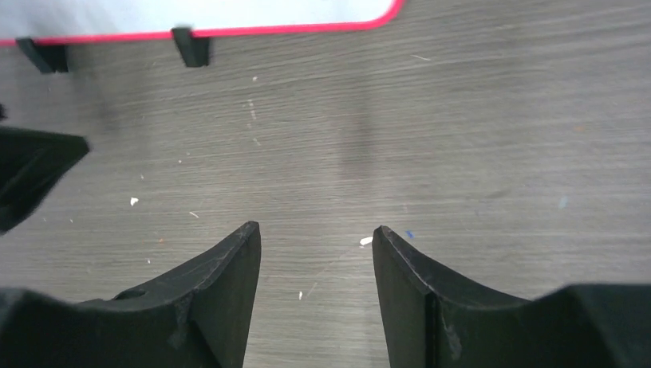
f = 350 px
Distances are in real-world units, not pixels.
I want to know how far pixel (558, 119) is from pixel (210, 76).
27.0 cm
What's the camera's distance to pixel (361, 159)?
27.9 cm
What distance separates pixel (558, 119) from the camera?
24.5 cm
